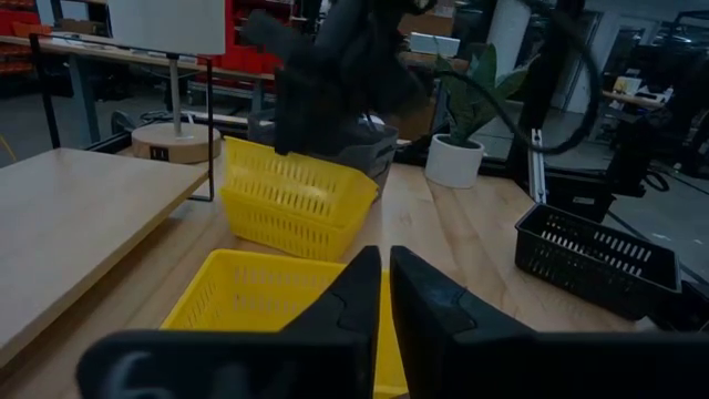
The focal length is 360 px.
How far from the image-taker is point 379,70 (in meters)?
0.303

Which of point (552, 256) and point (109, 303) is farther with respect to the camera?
point (552, 256)

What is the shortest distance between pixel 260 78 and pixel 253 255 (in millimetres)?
1783

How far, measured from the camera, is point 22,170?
402 mm

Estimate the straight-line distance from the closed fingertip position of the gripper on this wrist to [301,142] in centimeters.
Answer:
24.2

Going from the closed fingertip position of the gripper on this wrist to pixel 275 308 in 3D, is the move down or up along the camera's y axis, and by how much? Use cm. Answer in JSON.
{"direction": "down", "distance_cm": 6.9}

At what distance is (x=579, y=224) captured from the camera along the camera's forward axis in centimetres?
47.8

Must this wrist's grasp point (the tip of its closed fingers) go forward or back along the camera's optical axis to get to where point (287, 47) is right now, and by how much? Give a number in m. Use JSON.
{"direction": "forward", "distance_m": 0.135}

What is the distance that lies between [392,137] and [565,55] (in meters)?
0.433

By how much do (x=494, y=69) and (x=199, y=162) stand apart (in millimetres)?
504

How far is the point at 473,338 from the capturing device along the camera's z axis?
2.25 inches

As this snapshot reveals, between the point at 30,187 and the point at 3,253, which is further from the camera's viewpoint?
the point at 30,187

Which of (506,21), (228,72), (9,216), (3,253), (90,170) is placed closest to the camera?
(3,253)

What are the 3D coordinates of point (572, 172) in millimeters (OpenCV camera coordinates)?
(440, -63, 731)

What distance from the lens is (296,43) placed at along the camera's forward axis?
0.248 meters

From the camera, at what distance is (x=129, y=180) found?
0.417 m

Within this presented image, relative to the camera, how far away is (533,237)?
0.410 m

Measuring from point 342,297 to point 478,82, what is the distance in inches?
23.09

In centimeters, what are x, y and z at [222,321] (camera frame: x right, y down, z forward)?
(-10.9, 9.6, 28.8)

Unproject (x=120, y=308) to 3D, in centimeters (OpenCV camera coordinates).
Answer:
(-19.7, 8.8, 29.5)

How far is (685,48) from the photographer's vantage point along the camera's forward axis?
3.097 metres

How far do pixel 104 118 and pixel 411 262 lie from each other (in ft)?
12.028

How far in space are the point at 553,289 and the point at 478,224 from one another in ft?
0.501

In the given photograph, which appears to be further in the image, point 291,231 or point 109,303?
point 291,231

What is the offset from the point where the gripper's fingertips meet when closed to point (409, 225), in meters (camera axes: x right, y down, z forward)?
(0.062, 0.013, 0.394)

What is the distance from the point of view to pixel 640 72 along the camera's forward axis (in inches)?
129.73

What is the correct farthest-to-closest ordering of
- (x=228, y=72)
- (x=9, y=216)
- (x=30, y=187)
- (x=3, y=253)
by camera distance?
(x=228, y=72), (x=30, y=187), (x=9, y=216), (x=3, y=253)
